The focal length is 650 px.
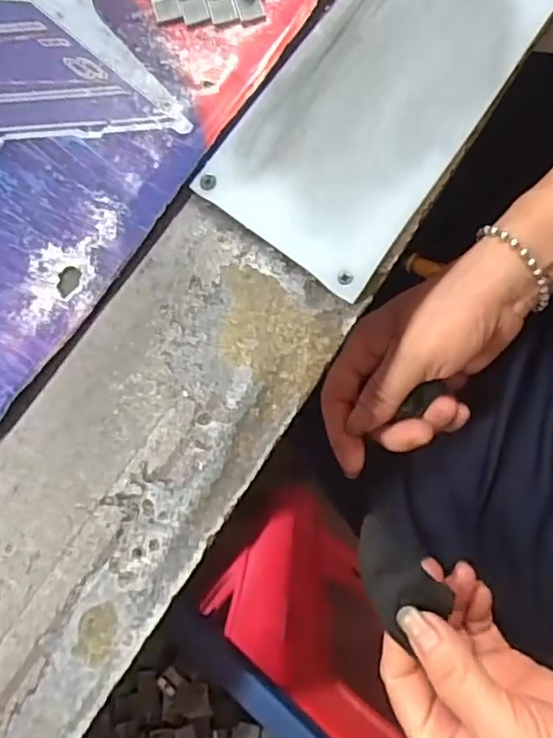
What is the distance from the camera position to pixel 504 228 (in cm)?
33.4

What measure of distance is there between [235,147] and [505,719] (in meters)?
0.271

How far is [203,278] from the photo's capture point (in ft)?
1.005

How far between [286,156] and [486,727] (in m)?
0.257

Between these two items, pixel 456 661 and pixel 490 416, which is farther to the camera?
pixel 490 416

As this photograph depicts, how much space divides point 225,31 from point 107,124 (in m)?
0.075

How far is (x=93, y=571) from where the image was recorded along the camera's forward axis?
1.000ft

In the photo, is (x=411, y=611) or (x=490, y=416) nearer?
(x=411, y=611)

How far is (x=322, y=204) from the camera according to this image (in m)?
0.292

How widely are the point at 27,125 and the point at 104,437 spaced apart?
0.507 feet

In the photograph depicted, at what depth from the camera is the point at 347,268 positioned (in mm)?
293

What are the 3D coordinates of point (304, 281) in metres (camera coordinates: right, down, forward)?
(0.015, -0.043, 0.301)

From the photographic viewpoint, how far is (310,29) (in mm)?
298

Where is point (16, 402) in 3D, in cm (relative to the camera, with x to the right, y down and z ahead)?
(-11.2, 1.1, 30.8)

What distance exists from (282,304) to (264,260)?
0.023 metres

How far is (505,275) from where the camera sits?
1.077 feet

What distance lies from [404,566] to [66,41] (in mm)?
304

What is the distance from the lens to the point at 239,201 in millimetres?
298

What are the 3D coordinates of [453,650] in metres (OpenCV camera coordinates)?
(0.079, 0.117, 0.297)

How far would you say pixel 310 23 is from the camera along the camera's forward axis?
0.299 metres

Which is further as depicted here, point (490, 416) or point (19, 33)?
point (490, 416)
